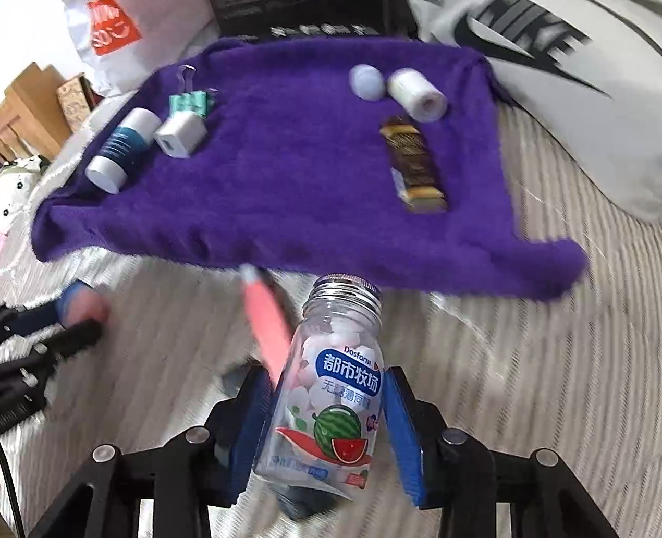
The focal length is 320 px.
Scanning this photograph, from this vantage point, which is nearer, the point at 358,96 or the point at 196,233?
the point at 196,233

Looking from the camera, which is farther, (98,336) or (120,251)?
(120,251)

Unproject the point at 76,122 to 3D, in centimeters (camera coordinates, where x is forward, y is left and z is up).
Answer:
(58.5, 66.9, 40.9)

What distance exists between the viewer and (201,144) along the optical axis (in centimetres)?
23.0

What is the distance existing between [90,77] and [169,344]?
1.553 ft

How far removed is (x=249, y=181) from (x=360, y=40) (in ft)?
0.53

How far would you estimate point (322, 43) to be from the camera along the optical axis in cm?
23.2

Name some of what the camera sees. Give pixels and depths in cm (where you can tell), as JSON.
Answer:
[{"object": "pink tube", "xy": [268, 330], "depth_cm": 14.6}, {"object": "clear mint bottle", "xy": [343, 304]}]

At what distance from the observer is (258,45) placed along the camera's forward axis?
24.7 cm

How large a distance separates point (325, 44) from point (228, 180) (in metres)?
0.15

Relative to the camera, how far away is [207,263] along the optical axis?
174mm

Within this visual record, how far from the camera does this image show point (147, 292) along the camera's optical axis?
179 millimetres

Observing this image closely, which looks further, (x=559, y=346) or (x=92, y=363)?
(x=92, y=363)

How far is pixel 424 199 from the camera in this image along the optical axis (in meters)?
0.16

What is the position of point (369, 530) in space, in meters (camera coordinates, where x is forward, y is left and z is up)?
(0.104, -0.017, -0.113)

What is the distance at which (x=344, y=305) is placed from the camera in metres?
0.12

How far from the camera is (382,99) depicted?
22.3 centimetres

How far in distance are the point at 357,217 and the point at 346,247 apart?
48 mm
